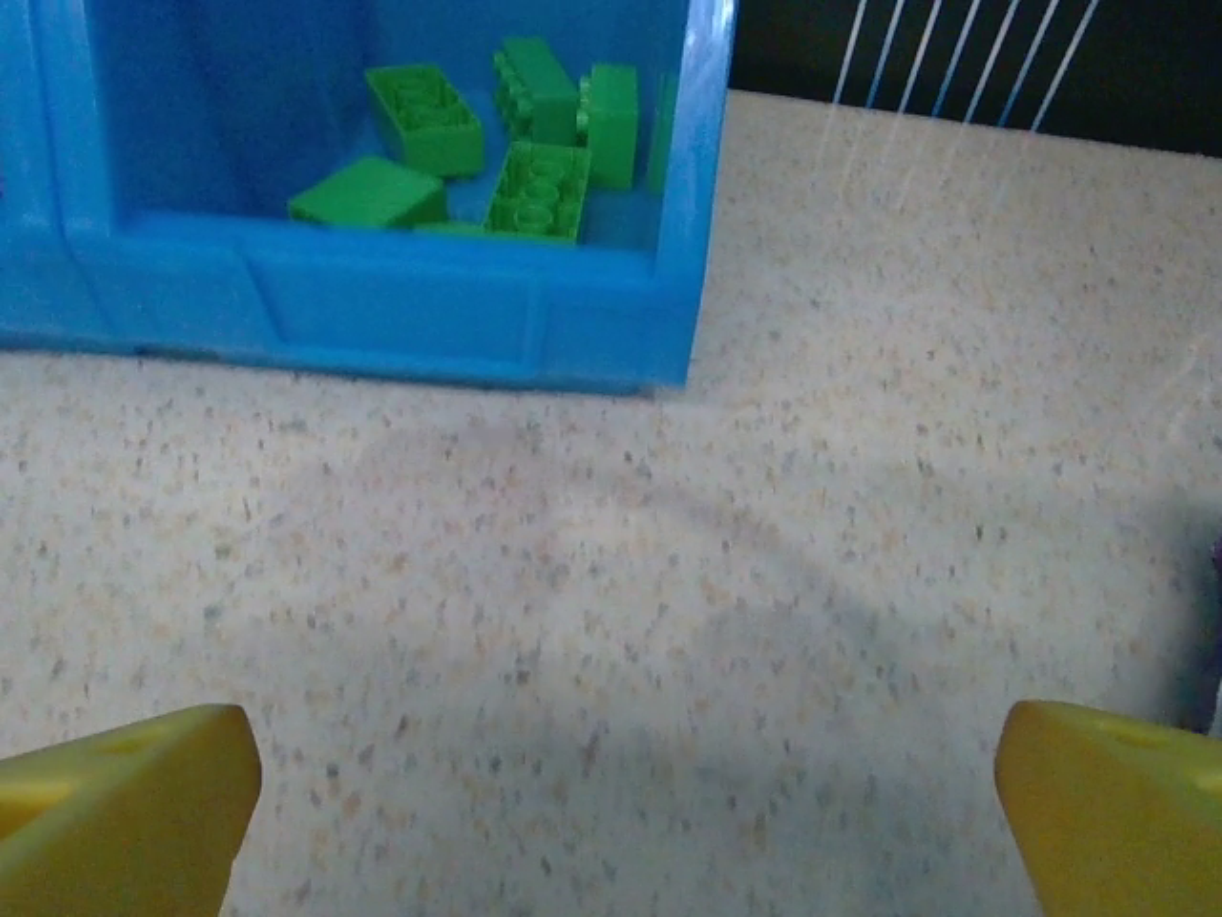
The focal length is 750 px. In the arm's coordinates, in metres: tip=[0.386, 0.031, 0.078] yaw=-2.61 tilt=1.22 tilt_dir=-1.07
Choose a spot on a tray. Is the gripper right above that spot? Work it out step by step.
Tray: pixel (459, 306)
Going straight down, the gripper lands at: (593, 891)
Gap right in the picture ~ -0.037 m
Gap up in the picture ~ 0.116 m
Picture right, in the arm's axes = (cos(yaw), sin(yaw)) = (cos(-2.61), sin(-2.61)) = (-0.862, -0.507)
Picture up, in the arm's axes = (-sin(yaw), cos(yaw)) = (0.507, -0.862)
Move = gap right * picture right + gap up * picture up = -0.037 * (-0.862, -0.507) + 0.116 * (0.507, -0.862) = (0.091, -0.081) m
New position = tip + move = (0.386, 0.031) + (0.091, -0.081) = (0.477, -0.050) m
Distance to move = sqrt(0.091**2 + (-0.081)**2) = 0.122 m
Lined up (within 0.02 m)? 0.122 >= 0.02, so no
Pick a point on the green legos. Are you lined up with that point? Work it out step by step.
Green legos: pixel (541, 193)
Going straight down, the gripper lands at: (593, 891)
Gap right in the picture ~ -0.023 m
Gap up in the picture ~ 0.211 m
Picture right, in the arm's axes = (cos(yaw), sin(yaw)) = (cos(-2.61), sin(-2.61)) = (-0.862, -0.507)
Picture up, in the arm's axes = (-sin(yaw), cos(yaw)) = (0.507, -0.862)
Move = gap right * picture right + gap up * picture up = -0.023 * (-0.862, -0.507) + 0.211 * (0.507, -0.862) = (0.127, -0.170) m
New position = tip + move = (0.386, 0.031) + (0.127, -0.170) = (0.513, -0.139) m
Distance to move = sqrt(0.127**2 + (-0.170)**2) = 0.212 m
Lined up (within 0.02 m)? 0.212 >= 0.02, so no
